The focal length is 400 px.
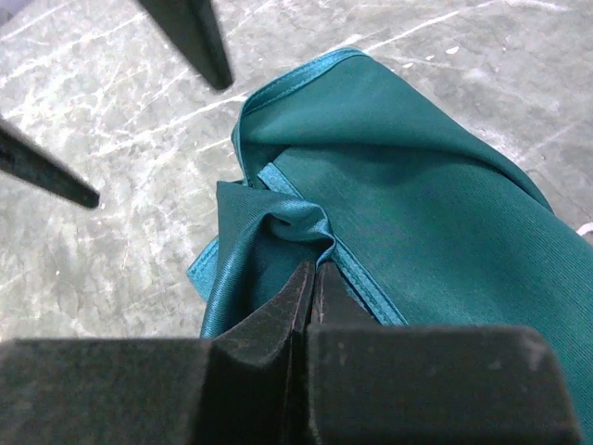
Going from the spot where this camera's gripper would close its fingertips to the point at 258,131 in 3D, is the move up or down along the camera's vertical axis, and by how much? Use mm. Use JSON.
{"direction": "up", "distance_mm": 58}

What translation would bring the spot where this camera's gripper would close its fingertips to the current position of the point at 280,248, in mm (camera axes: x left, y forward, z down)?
(15, 7, -8)

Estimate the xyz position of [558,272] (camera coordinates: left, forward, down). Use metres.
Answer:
(-0.078, 0.112, 0.015)

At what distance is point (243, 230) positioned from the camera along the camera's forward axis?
0.154 m

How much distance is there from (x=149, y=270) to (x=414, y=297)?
135 millimetres

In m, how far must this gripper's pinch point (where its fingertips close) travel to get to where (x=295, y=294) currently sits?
0.041

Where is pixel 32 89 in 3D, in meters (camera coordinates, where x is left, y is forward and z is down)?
(0.226, 0.367, -0.115)

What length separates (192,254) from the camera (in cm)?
20.0

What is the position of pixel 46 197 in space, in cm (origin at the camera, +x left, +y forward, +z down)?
(16.5, 28.2, -1.7)

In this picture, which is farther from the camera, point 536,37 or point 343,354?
point 536,37

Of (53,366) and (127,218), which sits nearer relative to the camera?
(53,366)

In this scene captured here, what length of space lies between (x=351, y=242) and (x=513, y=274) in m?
0.058

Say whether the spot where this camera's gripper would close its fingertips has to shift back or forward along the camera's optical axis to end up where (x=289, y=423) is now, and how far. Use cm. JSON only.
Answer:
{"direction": "back", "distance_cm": 8.8}

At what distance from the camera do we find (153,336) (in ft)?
0.623

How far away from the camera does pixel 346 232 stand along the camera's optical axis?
0.509 feet

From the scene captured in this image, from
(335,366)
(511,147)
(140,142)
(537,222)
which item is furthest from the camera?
(140,142)

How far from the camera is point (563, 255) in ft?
0.369

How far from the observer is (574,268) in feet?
0.361

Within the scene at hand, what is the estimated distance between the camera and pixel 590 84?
5.60 inches

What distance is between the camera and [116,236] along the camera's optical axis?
0.759ft

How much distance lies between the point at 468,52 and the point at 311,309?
0.143 m

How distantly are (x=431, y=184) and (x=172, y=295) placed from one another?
128 mm

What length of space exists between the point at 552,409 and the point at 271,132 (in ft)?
0.523

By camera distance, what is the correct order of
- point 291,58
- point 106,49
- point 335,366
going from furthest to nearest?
point 106,49
point 291,58
point 335,366

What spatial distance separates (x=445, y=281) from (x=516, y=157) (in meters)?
0.056

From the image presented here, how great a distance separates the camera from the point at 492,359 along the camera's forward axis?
0.103 ft

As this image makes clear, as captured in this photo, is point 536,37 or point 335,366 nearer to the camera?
point 335,366
